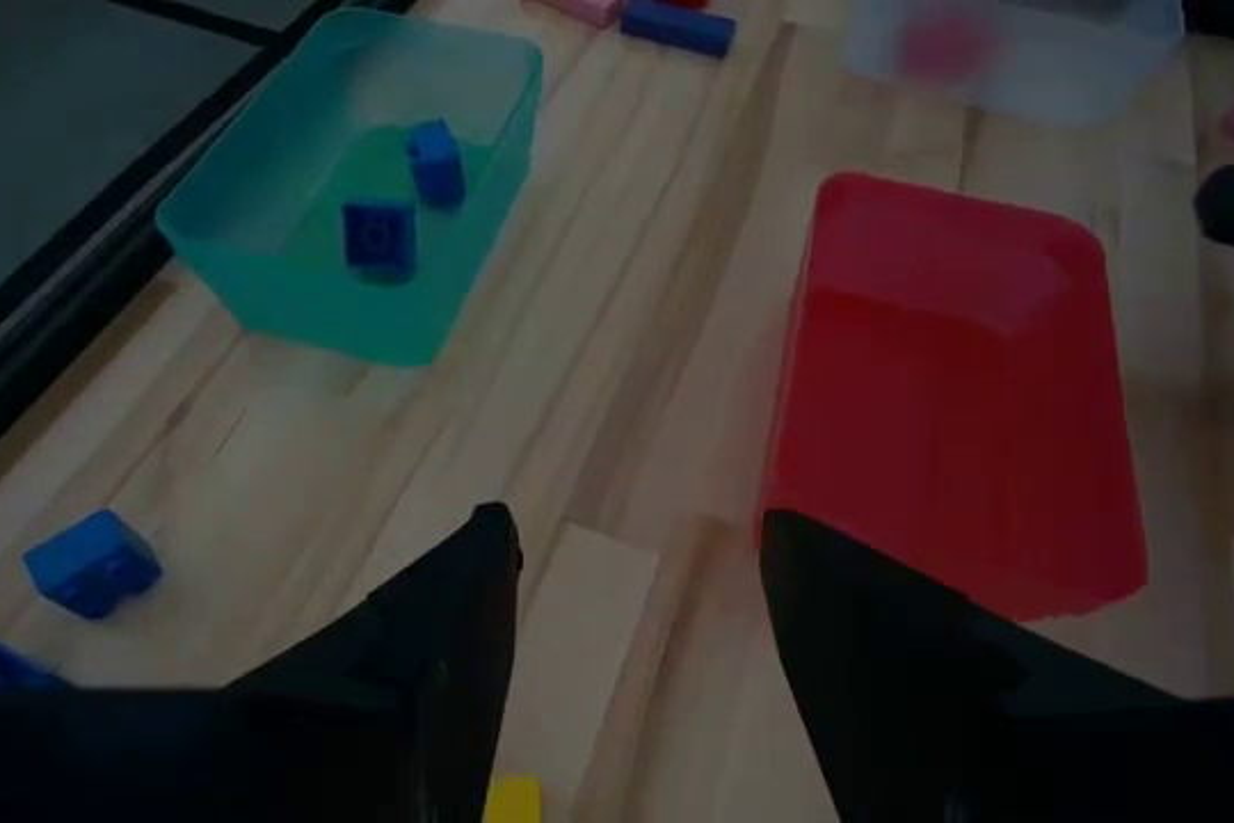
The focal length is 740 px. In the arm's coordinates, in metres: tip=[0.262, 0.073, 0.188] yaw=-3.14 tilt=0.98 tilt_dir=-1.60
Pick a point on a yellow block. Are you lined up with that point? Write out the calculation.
Yellow block: at (519, 789)
Where the gripper would land if lowered straight down: (592, 784)
Gap right in the image ≈ -0.025 m
Gap up in the image ≈ -0.004 m
Image right, in the arm's axes = (cos(yaw), sin(yaw)) = (cos(-3.14), sin(-3.14)) = (-1.000, -0.002)
Image up, in the arm's axes = (-sin(yaw), cos(yaw)) = (0.002, -1.000)
Move = gap right × image right + gap up × image up = -0.025 × (-1.000, -0.002) + (-0.004) × (0.002, -1.000) = (0.025, 0.004) m
New position = tip + move = (0.262, 0.073) + (0.025, 0.004) = (0.287, 0.077) m
Distance to move = √(0.025² + 0.004²) = 0.025 m
Lined up (within 0.02 m)? 0.025 ≥ 0.02, so no
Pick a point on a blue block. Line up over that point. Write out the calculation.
Blue block: at (92, 568)
Where the gripper would land if lowered straight down: (592, 784)
Gap right in the image ≈ -0.185 m
Gap up in the image ≈ 0.065 m
Image right, in the arm's axes = (cos(yaw), sin(yaw)) = (cos(-3.14), sin(-3.14)) = (-1.000, -0.002)
Image up, in the arm's axes = (-sin(yaw), cos(yaw)) = (0.002, -1.000)
Move = gap right × image right + gap up × image up = -0.185 × (-1.000, -0.002) + 0.065 × (0.002, -1.000) = (0.185, -0.065) m
New position = tip + move = (0.262, 0.073) + (0.185, -0.065) = (0.447, 0.008) m
Distance to move = √(0.185² + (-0.065)²) = 0.196 m
Lined up before moving (within 0.02 m)? 0.196 ≥ 0.02, so no
